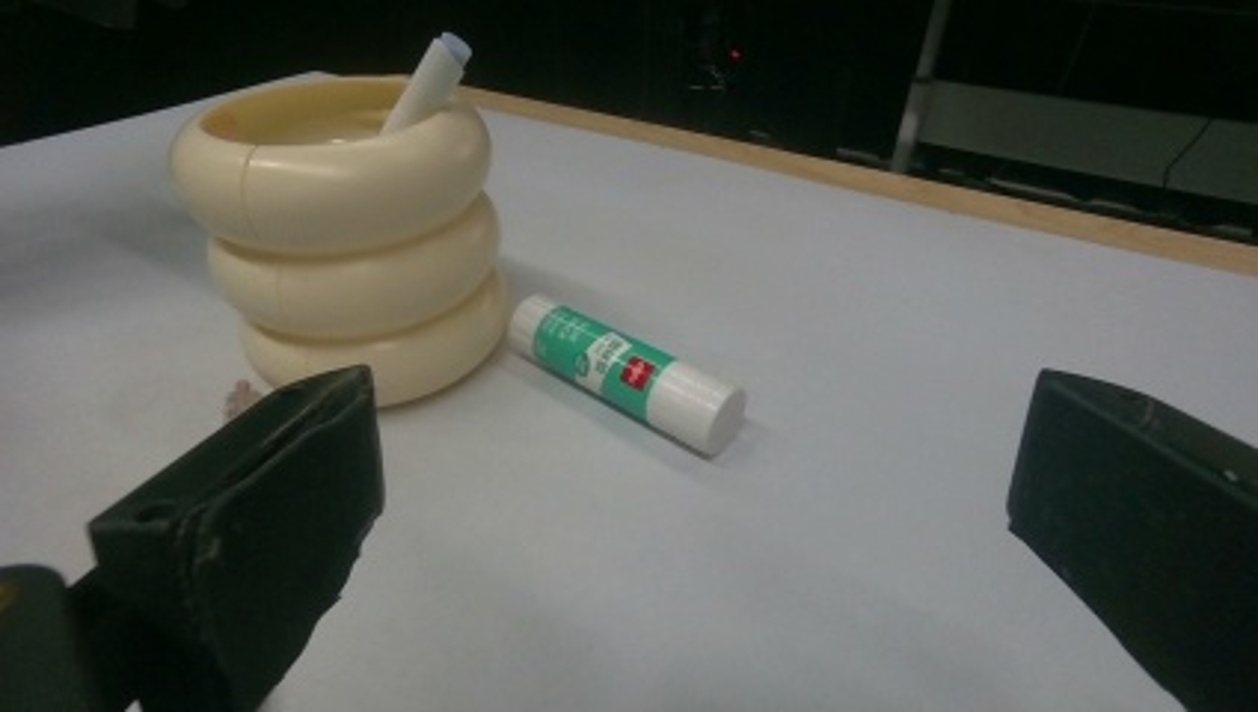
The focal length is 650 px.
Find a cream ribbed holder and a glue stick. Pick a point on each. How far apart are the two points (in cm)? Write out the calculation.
Cream ribbed holder: pixel (348, 215), depth ≈ 19.0 cm
Glue stick: pixel (663, 393), depth ≈ 22.0 cm
Difference in the image plane ≈ 10.9 cm
Depth difference = 22.0 - 19.0 = 3.0 cm
Distance = √(difference in the image plane² + depth difference²) = √(10.9² + 3.0²) = 11.3 cm
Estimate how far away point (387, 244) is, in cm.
20.3
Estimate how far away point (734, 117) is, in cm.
204.3
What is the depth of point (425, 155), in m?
0.200
